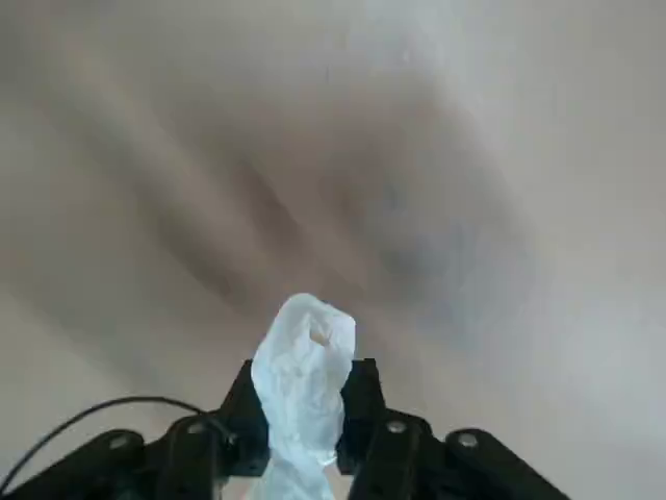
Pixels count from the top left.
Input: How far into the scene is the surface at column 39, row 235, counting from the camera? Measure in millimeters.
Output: Roughly 219 mm.
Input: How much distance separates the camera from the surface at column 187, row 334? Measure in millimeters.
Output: Roughly 238 mm.
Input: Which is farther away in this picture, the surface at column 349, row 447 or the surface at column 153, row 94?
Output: The surface at column 153, row 94.
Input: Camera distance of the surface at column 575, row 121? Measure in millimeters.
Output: Roughly 178 mm.
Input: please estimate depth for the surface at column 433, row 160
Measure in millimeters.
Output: Roughly 189 mm.
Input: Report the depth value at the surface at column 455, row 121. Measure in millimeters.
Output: Roughly 181 mm.
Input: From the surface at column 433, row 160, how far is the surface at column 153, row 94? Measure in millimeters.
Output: Roughly 134 mm.
